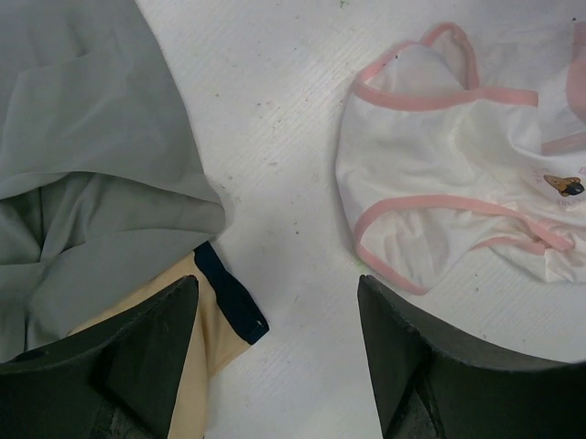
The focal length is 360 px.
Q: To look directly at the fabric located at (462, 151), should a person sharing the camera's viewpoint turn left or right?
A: right
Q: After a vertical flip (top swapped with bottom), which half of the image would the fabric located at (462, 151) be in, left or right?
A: right
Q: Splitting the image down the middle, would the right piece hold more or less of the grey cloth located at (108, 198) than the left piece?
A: less
